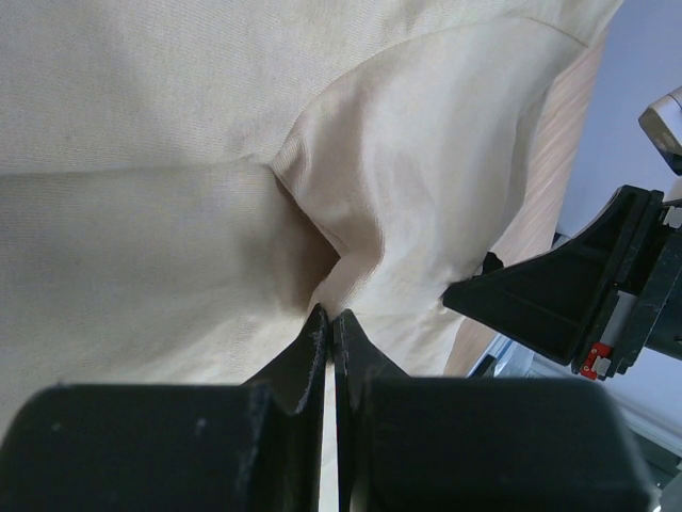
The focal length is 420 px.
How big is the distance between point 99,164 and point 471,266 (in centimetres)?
22.7

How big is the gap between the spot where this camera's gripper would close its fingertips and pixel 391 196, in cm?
5.6

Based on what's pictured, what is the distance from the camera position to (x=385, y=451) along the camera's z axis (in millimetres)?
32

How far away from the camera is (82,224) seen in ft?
0.321

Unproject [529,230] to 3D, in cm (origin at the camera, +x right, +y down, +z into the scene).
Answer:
(18.0, -2.6, 40.0)

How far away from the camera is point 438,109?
0.183 m

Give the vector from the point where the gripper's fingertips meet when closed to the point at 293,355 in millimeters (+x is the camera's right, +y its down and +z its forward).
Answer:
(-8, 4, -55)

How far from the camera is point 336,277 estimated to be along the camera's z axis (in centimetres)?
15.9

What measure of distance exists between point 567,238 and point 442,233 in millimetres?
414

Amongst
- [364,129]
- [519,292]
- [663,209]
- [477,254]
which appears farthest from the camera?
[477,254]

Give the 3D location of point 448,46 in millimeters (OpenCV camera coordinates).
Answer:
(42, -84, 165)

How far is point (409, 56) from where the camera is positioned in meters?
0.151

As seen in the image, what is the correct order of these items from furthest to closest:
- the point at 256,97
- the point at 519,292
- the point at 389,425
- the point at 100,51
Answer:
the point at 519,292, the point at 256,97, the point at 100,51, the point at 389,425

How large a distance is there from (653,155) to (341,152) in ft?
1.404

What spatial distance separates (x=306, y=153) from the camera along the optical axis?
13.7 centimetres

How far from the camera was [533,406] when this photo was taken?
0.033 meters

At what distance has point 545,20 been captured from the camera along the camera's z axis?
0.652 ft

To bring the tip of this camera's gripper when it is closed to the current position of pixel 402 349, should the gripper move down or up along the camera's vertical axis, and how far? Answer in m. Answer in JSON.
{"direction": "down", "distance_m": 0.041}

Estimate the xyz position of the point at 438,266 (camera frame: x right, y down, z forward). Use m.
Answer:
(0.056, 0.005, 0.244)

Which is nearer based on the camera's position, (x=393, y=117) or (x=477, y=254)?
(x=393, y=117)

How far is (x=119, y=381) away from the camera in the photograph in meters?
0.123

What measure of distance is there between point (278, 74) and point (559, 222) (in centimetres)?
52.2

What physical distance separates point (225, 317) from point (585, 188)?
1.603 feet

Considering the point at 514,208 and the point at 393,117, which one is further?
the point at 514,208

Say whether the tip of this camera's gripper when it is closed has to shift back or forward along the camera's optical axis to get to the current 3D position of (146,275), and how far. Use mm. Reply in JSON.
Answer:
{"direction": "back", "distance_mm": 33}

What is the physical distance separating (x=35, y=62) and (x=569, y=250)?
232 mm

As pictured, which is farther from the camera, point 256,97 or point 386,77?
point 386,77
